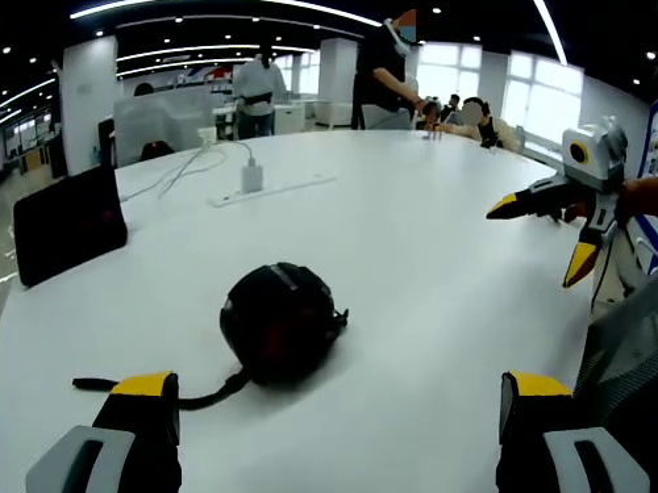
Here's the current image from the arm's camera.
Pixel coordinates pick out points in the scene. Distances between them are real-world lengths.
Straight-line distance, the spot at pixel (540, 46) to the spot at pixel (238, 356): 6.35 m.
From the lens, the spot at pixel (238, 356) is about 0.18 m away.
A string stretched from the spot at pixel (254, 174) to the spot at pixel (453, 63) would measure 6.79 m.
The 3D distance between the spot at pixel (341, 388) and the spot at pixel (316, 76) comes to 7.23 m.
